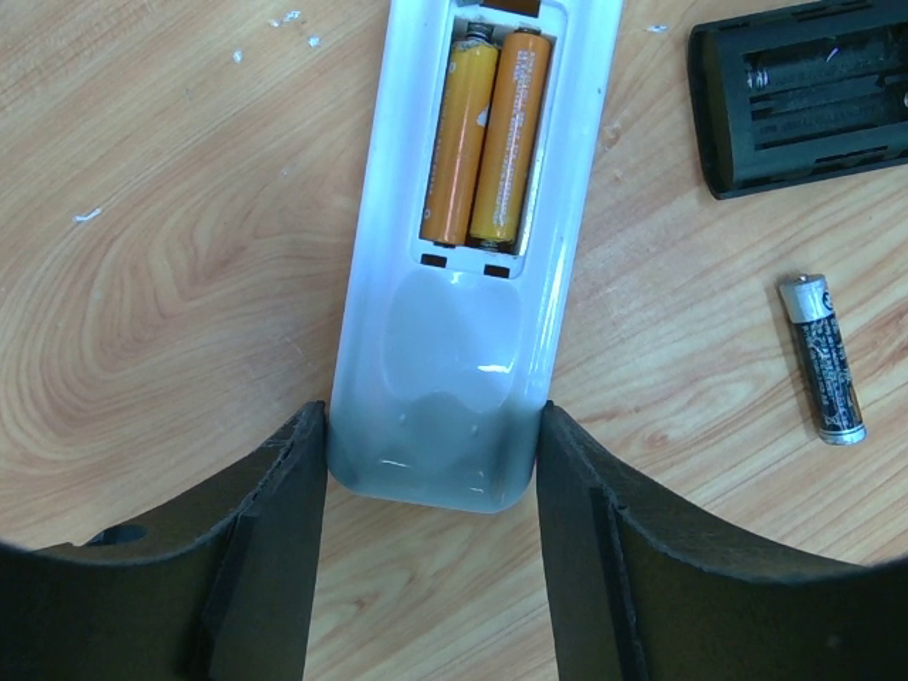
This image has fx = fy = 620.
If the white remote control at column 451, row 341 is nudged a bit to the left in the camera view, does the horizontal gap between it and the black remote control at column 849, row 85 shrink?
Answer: no
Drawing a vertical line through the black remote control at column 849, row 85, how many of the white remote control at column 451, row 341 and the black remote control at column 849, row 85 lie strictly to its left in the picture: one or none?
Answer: one
